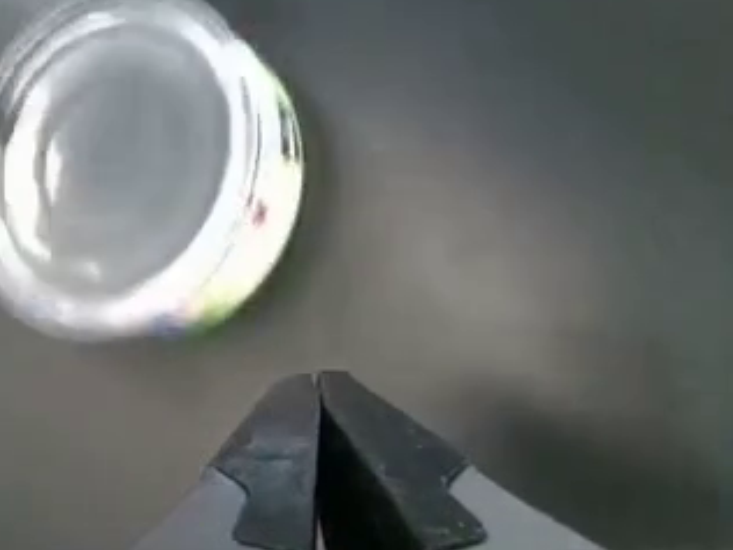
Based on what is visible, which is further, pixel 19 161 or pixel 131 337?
pixel 131 337

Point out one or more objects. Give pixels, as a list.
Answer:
- tin (133, 161)

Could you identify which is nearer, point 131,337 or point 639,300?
point 639,300

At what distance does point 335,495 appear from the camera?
3.39 inches

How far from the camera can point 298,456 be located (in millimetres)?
76

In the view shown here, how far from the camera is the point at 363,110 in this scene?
0.644 ft

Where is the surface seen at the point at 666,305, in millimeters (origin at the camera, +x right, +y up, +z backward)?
(62, -6, -171)

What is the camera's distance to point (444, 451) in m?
0.080

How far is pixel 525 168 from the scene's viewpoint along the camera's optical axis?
0.183 meters

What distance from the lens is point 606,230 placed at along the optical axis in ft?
0.578

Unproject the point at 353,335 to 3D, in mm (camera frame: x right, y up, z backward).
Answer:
(-4, -15, -190)

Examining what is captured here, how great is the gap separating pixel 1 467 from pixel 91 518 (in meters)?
0.037

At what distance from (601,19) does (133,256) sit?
0.121m

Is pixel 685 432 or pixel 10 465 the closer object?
pixel 685 432

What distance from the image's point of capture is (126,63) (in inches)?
6.91

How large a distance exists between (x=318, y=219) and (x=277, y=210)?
1.8 cm

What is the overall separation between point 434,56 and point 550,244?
55 millimetres

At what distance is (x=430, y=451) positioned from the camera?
0.079 meters
